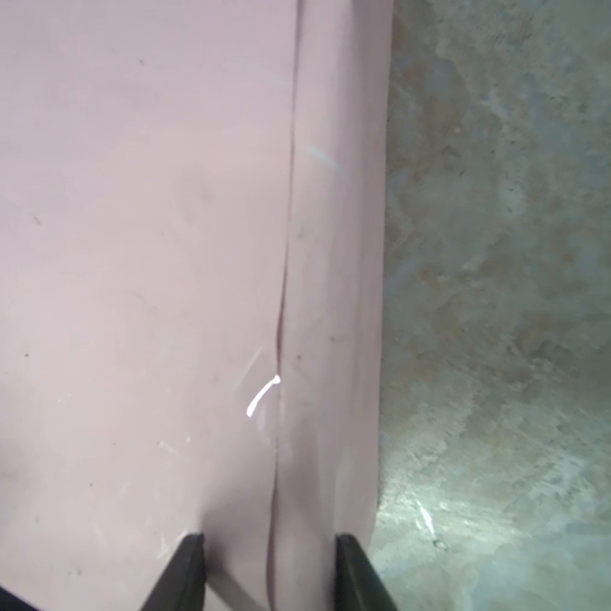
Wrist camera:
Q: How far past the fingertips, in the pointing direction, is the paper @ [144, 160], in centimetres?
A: 3.7 cm.
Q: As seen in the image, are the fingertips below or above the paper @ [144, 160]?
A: Below.
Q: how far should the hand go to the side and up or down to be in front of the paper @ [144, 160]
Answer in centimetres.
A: 2.7 cm to the left; 7.8 cm up.
